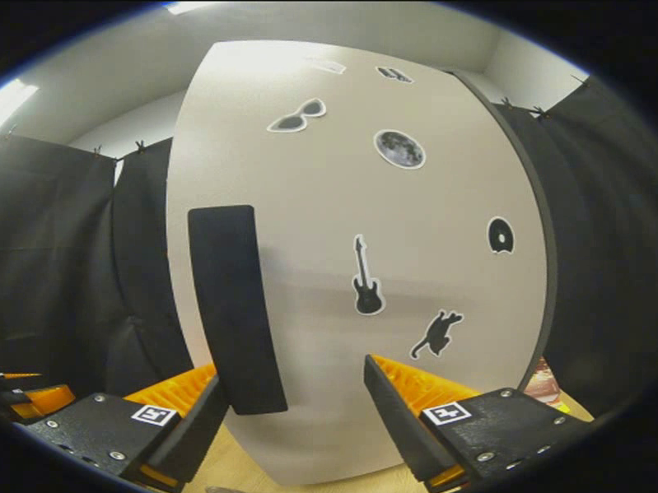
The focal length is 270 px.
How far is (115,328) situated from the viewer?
2.381ft

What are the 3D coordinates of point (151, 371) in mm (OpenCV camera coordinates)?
(-715, 581, 769)

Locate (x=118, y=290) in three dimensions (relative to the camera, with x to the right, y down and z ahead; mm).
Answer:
(-804, 181, 748)

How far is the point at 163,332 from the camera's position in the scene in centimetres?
95.5

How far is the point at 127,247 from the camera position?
937 millimetres

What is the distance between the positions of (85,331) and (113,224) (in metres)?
0.586

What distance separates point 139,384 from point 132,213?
0.894 metres

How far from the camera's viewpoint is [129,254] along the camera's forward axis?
3.082 feet

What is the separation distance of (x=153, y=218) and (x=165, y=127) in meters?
1.079

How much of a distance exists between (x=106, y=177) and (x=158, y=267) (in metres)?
0.619

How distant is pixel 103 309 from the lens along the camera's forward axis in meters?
0.713

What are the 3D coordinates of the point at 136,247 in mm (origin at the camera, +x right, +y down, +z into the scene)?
(-869, -9, 951)

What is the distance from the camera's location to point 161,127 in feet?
4.820

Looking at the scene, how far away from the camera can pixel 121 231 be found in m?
0.931

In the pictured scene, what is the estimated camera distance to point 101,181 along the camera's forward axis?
850 mm

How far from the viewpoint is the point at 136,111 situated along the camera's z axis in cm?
148.3
